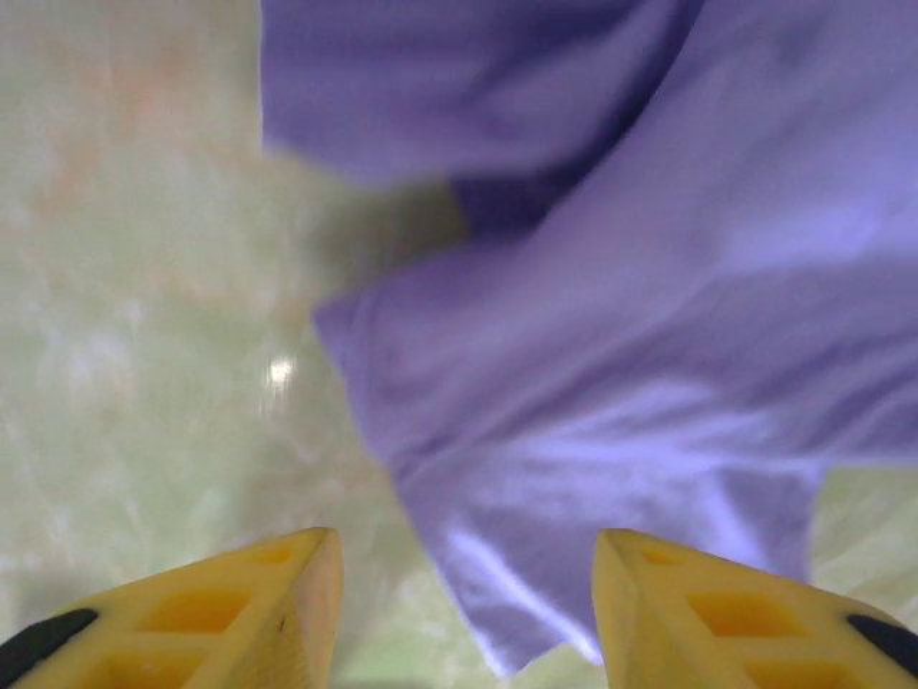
Question: How far does the hand have to reach forward to get level with the purple cloth at (670,330) in inches? Digits only.
Answer: 4.8

Question: Which side would I find the purple cloth at (670,330) on relative to my fingers, left or right?
Answer: right

